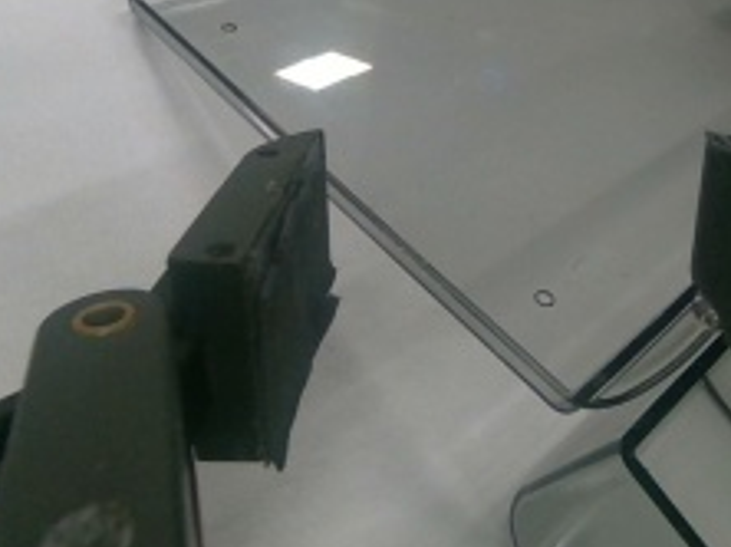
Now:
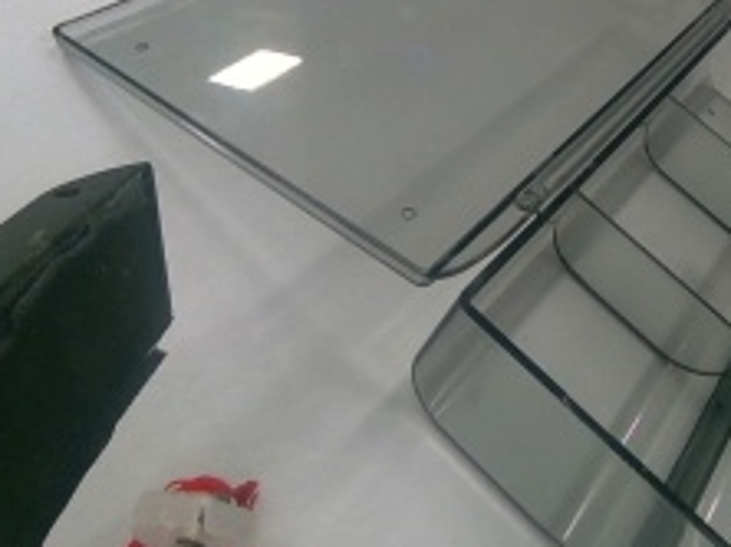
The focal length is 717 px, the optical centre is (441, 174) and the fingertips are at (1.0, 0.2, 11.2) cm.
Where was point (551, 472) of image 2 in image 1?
out of view
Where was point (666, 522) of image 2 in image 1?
out of view
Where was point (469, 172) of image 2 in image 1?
[594, 238]
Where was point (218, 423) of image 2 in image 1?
[250, 536]
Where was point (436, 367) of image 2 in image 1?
[542, 505]
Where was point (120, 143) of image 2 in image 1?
[183, 138]
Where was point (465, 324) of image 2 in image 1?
[614, 469]
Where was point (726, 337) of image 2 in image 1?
out of view
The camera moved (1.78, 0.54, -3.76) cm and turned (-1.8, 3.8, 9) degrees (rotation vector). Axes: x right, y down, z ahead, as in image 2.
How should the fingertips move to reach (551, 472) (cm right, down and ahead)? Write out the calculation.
In image 1: out of view, so can't triangulate
Estimated depth ≈ 14.7 cm
Right of the camera = (x − centre x) × depth / focal length = (551 − 441) × 14.7 / 717 = 2.3 cm
Down from the camera = (y − centre y) × depth / focal length = (472 − 174) × 14.7 / 717 = 6.1 cm
Offset = (right, down, depth) − fingertips = (2.3, 6.1, 14.7) − (1.0, 0.2, 11.2) = (1.3, 5.9, 3.5) cm
Would closing now pinch that exact spot? no
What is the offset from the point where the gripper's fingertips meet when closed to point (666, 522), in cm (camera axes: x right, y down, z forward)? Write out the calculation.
In image 1: out of view, so can't triangulate
Estimated depth ≈ 12.5 cm
Right of the camera = (x − centre x) × depth / focal length = (666 − 441) × 12.5 / 717 = 3.9 cm
Down from the camera = (y − centre y) × depth / focal length = (522 − 174) × 12.5 / 717 = 6.1 cm
Offset = (right, down, depth) − fingertips = (3.9, 6.1, 12.5) − (1.0, 0.2, 11.2) = (2.9, 5.9, 1.3) cm
Would closing now pinch that exact spot? no
